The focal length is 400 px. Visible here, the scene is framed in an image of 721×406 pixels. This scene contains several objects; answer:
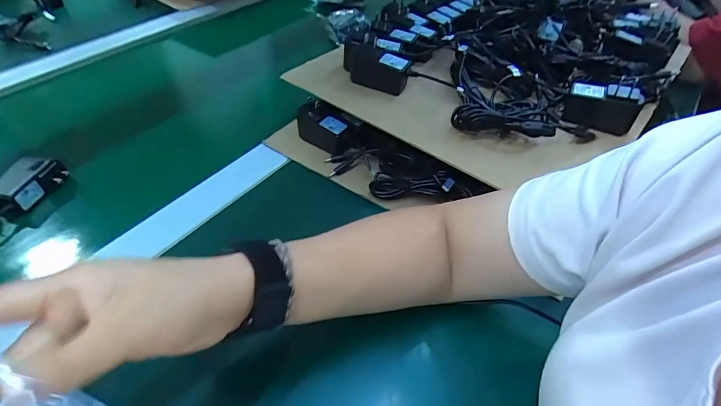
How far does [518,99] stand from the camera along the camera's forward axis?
47.1 centimetres

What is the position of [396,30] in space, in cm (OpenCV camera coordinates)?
(4.8, -22.6, 52.9)

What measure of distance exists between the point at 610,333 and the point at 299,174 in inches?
14.73

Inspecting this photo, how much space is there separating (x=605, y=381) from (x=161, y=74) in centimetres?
113.5

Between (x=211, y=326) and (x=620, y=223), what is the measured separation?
22.5 cm

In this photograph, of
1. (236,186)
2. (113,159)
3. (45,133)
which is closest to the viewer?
(236,186)

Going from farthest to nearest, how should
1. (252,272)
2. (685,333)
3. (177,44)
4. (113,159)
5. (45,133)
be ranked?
(113,159) > (45,133) > (177,44) > (252,272) > (685,333)

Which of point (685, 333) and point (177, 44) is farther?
point (177, 44)

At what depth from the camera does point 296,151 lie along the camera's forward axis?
513mm

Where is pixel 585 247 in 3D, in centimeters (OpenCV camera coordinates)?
(13.0, 2.6, 23.3)

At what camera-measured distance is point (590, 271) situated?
0.231 meters

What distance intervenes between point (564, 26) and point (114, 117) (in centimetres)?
113.6

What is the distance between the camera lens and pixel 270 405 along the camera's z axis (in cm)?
33.7

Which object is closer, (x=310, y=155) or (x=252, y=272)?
(x=252, y=272)

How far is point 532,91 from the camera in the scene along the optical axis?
0.466 metres

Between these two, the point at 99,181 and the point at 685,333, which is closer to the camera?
the point at 685,333

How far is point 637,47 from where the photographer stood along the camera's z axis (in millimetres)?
513

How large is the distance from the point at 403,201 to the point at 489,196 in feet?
0.456

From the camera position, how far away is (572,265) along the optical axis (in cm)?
24.0

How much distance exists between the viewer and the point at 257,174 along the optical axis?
503mm

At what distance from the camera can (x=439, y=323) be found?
0.360 m

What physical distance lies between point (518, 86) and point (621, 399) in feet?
1.190

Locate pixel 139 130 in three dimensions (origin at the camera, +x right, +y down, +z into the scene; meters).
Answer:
(-0.659, -0.217, 1.205)
